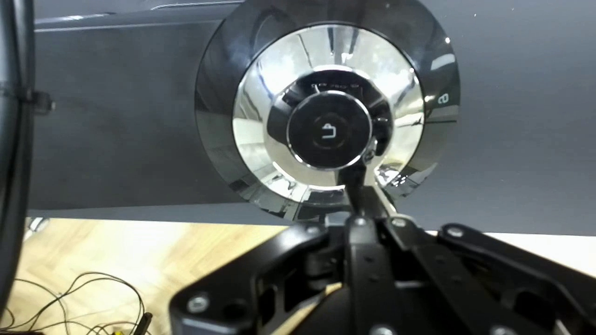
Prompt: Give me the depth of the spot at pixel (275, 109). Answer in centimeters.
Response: About 16.4 cm

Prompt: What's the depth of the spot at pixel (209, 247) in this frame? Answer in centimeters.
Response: About 157.6 cm

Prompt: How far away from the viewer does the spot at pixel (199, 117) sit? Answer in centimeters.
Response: About 18.0 cm

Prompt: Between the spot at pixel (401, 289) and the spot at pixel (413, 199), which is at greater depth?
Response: The spot at pixel (413, 199)

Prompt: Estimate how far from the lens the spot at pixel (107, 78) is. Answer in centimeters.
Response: About 17.4 cm

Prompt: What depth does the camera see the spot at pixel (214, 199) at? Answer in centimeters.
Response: About 20.8 cm

